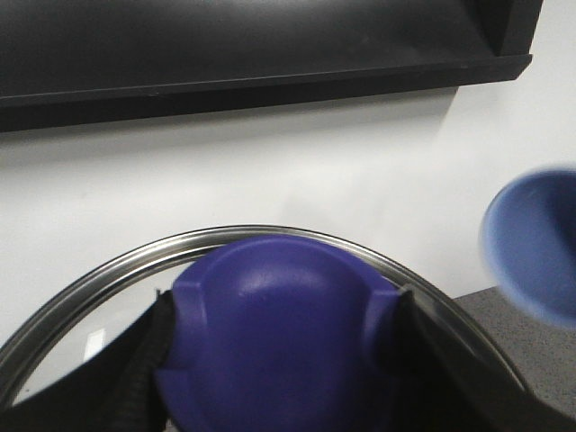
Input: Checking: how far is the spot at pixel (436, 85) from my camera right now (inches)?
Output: 14.5 in
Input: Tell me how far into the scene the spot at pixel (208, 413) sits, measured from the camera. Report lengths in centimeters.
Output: 9.2 cm
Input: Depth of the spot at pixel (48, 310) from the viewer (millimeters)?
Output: 156 mm
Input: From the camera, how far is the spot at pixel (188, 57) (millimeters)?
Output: 297 mm
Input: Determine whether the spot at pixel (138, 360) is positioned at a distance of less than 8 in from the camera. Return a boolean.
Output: True
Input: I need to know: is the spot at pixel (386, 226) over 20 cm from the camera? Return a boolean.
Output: True
